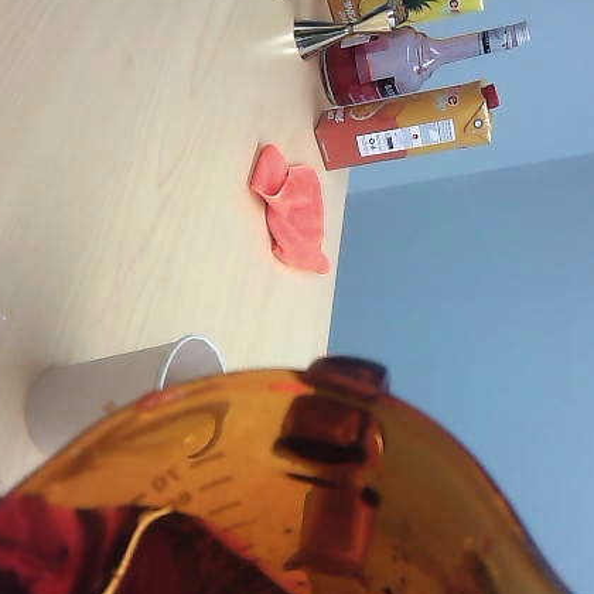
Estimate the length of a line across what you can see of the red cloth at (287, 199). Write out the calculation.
Actual size ≈ 12.9 cm
Edges: (280, 153), (298, 266)
Apparent size = √((298 - 280)² + (266 - 153)²) = 114 px
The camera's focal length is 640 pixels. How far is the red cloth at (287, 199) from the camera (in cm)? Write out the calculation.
Depth = focal length · actual size / apparent size = 640 · 12.9 / 114 = 72.4 cm
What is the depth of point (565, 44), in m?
2.08
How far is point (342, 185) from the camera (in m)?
0.98
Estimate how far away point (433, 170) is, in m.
2.52
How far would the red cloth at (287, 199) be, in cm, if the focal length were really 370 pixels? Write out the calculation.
Depth = focal length · actual size / apparent size = 370 · 12.9 / 114 = 41.9 cm
